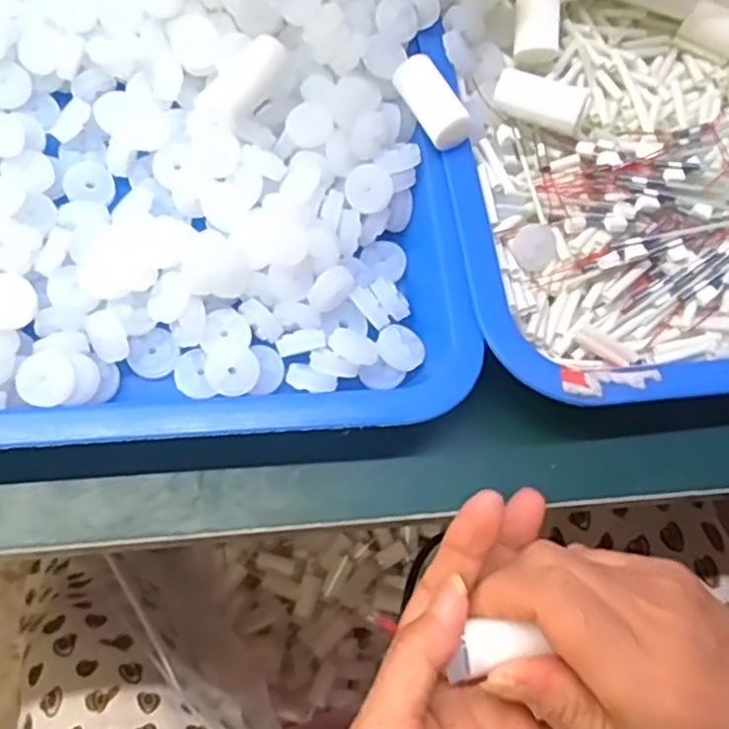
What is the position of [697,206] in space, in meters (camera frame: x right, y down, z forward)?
(0.152, -0.072, 0.324)

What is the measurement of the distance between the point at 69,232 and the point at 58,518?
0.116 meters

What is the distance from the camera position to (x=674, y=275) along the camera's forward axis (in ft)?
1.068

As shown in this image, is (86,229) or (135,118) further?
(135,118)

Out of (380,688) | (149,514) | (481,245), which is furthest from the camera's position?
(481,245)

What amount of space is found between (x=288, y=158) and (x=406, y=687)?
0.726 ft

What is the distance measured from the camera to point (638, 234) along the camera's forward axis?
1.081 ft

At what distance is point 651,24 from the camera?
0.375m

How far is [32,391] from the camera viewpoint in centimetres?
26.8

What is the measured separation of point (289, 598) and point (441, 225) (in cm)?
52.8

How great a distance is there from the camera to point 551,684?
9.59 inches

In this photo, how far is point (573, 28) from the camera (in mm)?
356

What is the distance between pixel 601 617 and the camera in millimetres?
233

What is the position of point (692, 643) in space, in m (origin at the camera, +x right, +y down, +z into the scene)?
(0.108, 0.092, 0.234)

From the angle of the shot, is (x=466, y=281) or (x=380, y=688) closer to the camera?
(x=380, y=688)

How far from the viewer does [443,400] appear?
28.1 cm

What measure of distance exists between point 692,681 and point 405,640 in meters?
0.092

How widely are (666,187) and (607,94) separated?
0.064 meters

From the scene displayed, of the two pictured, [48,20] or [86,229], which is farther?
[48,20]

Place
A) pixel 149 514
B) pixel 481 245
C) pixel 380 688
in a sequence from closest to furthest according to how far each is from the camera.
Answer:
pixel 380 688 → pixel 149 514 → pixel 481 245

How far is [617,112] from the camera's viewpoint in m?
0.352

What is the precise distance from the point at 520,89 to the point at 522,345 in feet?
0.399

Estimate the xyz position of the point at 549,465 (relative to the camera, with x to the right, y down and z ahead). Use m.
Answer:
(0.080, 0.044, 0.309)
